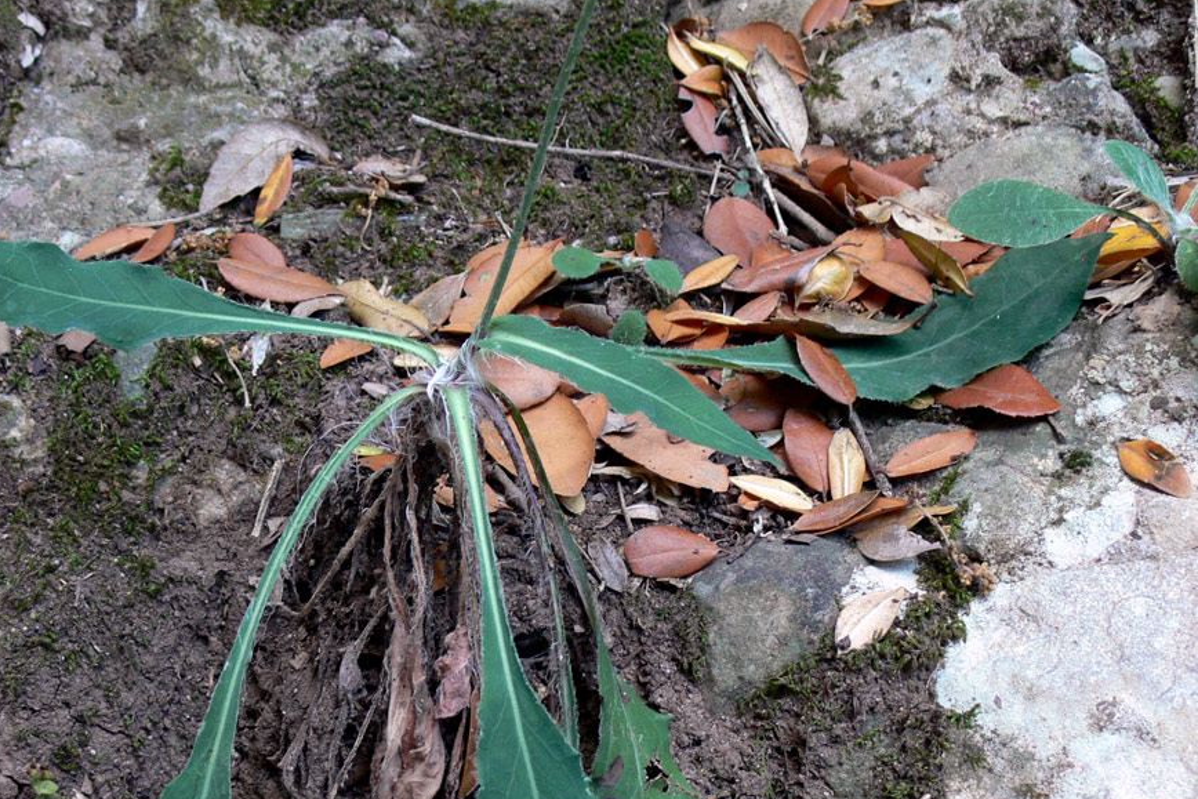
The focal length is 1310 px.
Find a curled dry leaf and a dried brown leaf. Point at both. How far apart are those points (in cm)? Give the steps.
Curled dry leaf: at (256, 158), depth ~ 42.4 cm
Dried brown leaf: at (930, 453), depth ~ 35.2 cm
Offset in the image plane ~ 22.0 cm
Depth offset = 42.4 - 35.2 = 7.2 cm
Straight-line distance = sqrt(offset in the image plane**2 + depth offset**2) = sqrt(22.0**2 + 7.2**2) = 23.1 cm
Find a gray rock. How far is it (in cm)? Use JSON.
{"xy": [1031, 162], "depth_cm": 39.3}
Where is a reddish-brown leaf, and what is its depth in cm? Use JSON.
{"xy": [1002, 393], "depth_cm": 35.1}
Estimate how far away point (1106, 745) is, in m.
0.30
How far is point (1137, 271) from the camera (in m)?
0.36
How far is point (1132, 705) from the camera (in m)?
0.30
